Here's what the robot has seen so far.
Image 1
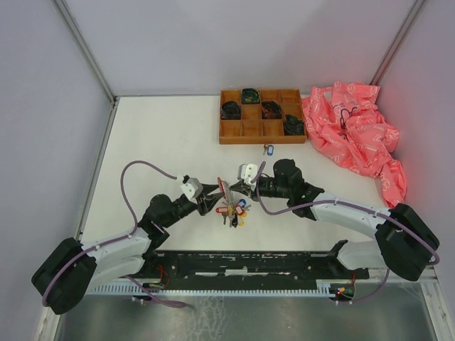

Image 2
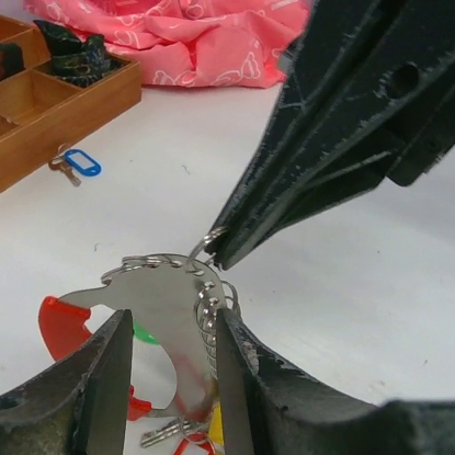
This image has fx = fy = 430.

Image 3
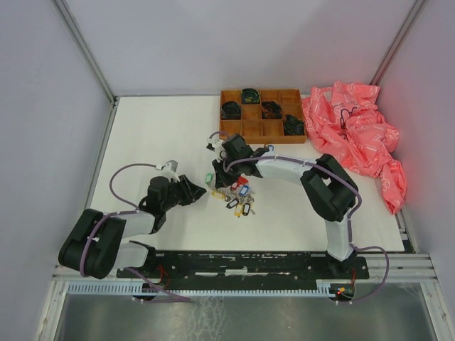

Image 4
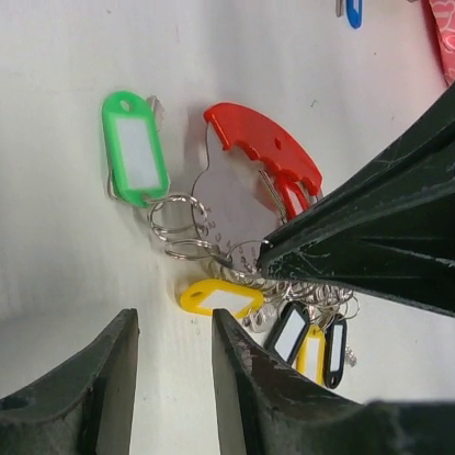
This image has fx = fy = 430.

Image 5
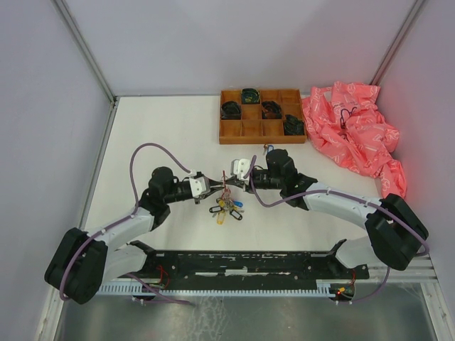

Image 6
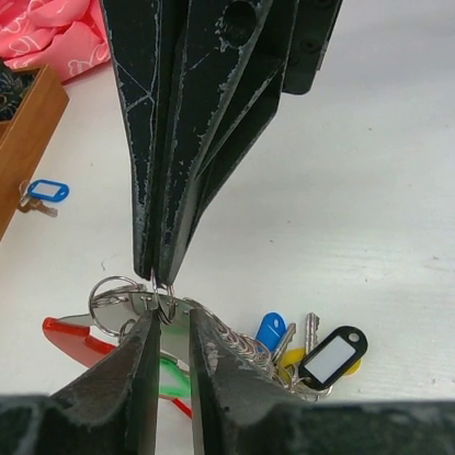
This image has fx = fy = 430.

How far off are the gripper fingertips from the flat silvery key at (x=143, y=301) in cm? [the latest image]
1.2 cm
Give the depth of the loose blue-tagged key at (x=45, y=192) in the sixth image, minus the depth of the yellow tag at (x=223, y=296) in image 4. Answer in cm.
22.8 cm
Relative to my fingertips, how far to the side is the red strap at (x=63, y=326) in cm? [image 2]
Left by 4.6 cm
